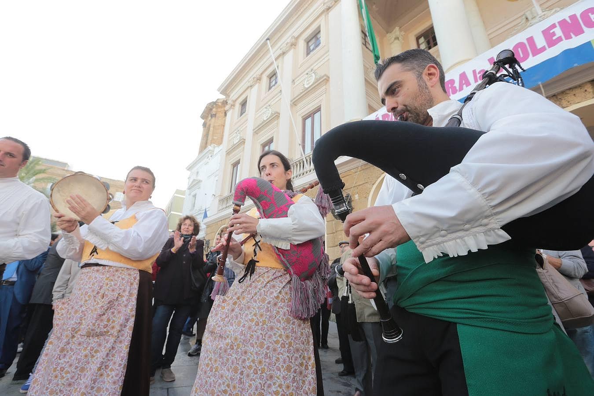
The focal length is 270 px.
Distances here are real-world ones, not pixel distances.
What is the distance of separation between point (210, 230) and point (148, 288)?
1297 cm

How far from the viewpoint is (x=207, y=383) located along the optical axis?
1521 mm

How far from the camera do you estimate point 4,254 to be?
2094 mm

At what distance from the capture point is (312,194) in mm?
8969

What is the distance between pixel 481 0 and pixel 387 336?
464 inches

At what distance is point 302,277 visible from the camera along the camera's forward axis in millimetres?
1792

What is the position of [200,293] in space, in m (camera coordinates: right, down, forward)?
(-1.48, 1.46, 4.16)

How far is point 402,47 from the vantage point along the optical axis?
10625 millimetres

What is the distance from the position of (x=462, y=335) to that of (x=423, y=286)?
168mm

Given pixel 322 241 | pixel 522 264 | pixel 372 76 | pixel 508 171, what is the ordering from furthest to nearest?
pixel 372 76 > pixel 322 241 > pixel 522 264 > pixel 508 171

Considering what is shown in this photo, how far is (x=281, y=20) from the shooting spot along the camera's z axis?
524 inches

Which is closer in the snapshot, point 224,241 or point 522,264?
point 522,264

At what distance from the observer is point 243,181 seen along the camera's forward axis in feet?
6.32

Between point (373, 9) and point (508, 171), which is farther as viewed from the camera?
point (373, 9)

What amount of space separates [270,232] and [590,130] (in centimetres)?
787

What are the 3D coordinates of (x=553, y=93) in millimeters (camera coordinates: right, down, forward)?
(4730, -1933, 5008)

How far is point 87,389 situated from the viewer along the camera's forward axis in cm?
184

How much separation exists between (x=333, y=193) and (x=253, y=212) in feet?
5.14

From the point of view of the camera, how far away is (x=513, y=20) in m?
7.68

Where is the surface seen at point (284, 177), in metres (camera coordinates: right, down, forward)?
(-0.12, -0.18, 2.41)

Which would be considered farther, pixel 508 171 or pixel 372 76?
pixel 372 76

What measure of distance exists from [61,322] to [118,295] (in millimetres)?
425

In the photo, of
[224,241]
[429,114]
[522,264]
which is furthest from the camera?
[224,241]
